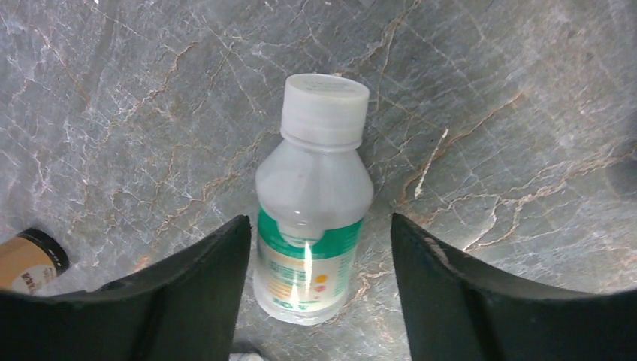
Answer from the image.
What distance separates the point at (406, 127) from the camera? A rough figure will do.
It's roughly 13 centimetres from the lens.
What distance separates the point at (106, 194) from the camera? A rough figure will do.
It's roughly 21 centimetres from the lens.
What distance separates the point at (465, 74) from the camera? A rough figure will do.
It's roughly 12 centimetres from the lens.
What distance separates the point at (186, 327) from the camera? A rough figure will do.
It's roughly 8 centimetres from the lens.
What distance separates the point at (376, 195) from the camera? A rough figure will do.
It's roughly 15 centimetres from the lens.
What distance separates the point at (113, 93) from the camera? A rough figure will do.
It's roughly 17 centimetres from the lens.
